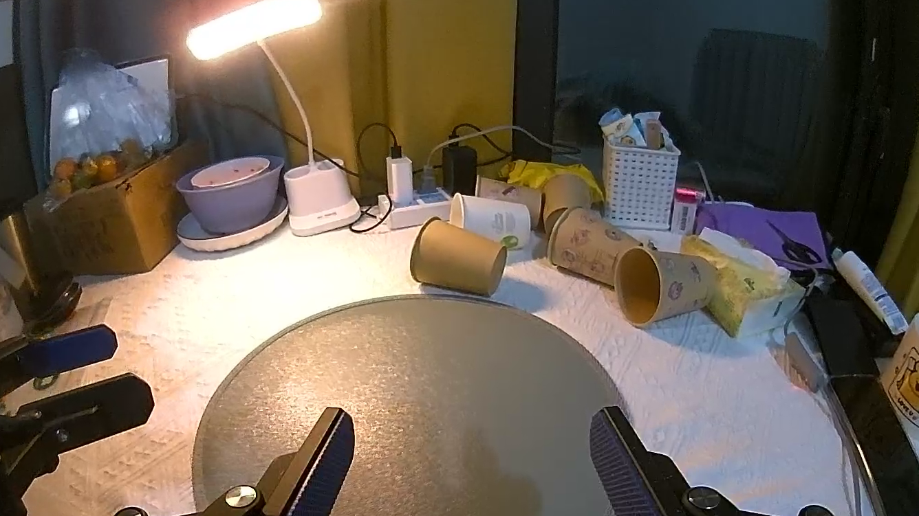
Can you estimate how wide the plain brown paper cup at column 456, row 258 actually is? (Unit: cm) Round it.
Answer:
6 centimetres
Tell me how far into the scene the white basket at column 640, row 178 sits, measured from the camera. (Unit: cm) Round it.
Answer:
53 centimetres
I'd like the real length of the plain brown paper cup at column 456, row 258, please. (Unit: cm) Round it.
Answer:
9 centimetres
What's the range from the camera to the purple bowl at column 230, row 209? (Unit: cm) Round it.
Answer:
50 centimetres
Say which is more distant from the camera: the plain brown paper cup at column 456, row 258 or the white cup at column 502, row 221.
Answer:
the white cup
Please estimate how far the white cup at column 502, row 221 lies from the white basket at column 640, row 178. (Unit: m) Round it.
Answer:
0.22 metres
